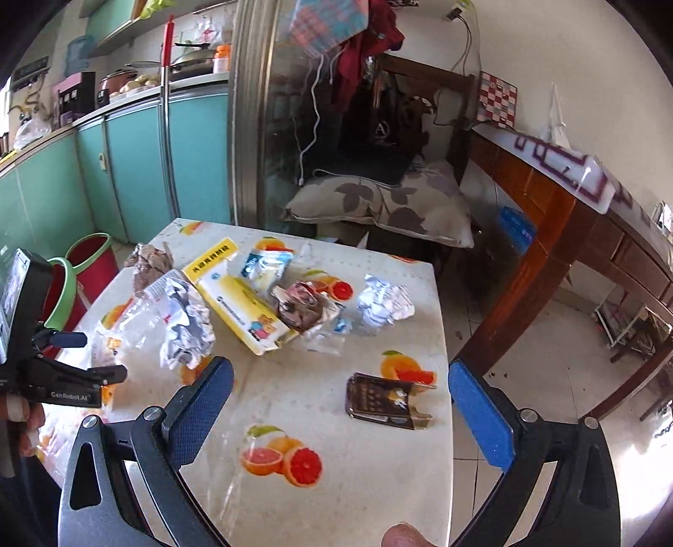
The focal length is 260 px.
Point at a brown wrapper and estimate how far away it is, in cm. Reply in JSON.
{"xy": [299, 307], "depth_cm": 27.0}
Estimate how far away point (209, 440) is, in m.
0.20
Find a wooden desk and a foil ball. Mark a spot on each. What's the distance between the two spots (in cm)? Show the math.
Wooden desk: at (547, 197), depth ~ 29.7 cm
Foil ball: at (382, 304), depth ~ 28.3 cm
Difference across the image ~ 32.8 cm
Depth difference = 29.7 - 28.3 = 1.4 cm
Total distance = sqrt(difference across the image**2 + depth difference**2) = sqrt(32.8**2 + 1.4**2) = 32.8 cm
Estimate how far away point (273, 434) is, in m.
0.22
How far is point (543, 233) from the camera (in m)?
0.29
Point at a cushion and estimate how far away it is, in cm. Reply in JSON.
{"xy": [379, 205], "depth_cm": 62.6}
